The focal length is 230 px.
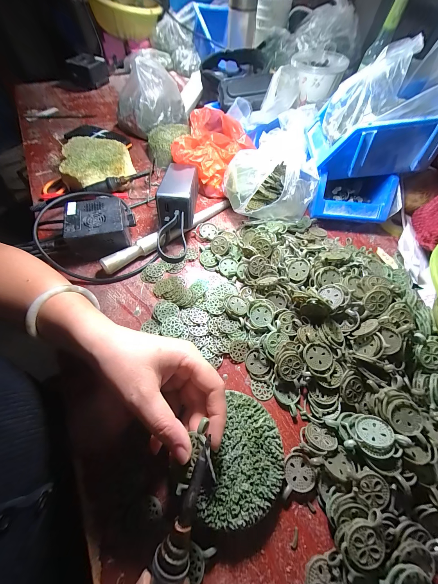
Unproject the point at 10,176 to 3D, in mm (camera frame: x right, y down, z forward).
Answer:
(-1126, -625, 1222)

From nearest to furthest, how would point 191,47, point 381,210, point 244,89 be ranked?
1. point 381,210
2. point 244,89
3. point 191,47

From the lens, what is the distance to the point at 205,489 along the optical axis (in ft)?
0.63

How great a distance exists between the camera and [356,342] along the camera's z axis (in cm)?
25.9

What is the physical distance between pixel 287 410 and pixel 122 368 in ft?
0.58

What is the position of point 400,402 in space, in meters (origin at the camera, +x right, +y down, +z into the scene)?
(0.168, 0.102, 0.209)

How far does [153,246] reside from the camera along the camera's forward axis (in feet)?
1.10

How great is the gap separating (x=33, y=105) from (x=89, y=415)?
0.74 meters

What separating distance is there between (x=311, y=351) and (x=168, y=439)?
16.5 cm

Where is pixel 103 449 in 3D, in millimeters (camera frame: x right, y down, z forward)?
(-113, 154, 221)

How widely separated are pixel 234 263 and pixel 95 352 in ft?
0.71

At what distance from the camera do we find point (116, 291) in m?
0.31

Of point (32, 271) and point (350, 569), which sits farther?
point (32, 271)

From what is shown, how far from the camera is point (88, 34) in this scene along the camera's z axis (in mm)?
770

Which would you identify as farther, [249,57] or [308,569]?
[249,57]

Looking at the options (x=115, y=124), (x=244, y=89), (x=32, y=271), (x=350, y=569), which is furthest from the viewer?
(x=115, y=124)

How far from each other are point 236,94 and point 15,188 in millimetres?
1446

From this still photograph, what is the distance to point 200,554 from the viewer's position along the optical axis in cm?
18.2

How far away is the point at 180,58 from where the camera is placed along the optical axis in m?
0.66

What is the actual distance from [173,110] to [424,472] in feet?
2.16

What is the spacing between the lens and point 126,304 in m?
0.30

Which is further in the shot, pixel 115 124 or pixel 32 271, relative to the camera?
pixel 115 124

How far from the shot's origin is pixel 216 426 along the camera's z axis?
0.18 m
